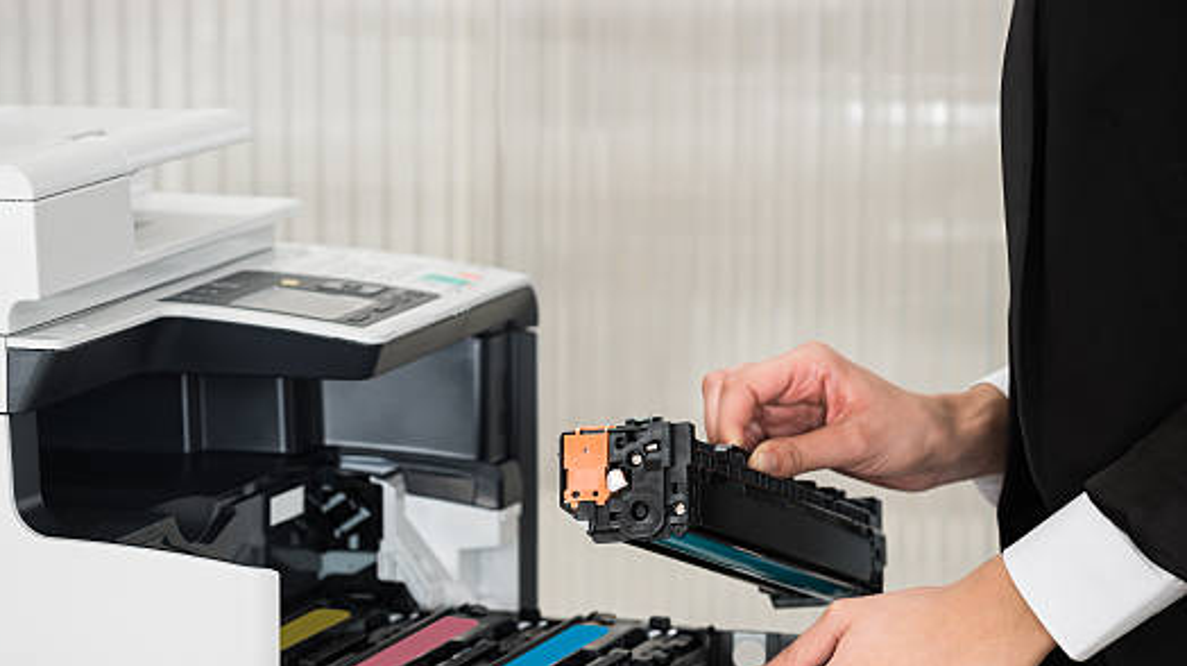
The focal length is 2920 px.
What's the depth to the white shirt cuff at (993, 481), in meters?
Around 1.44m.
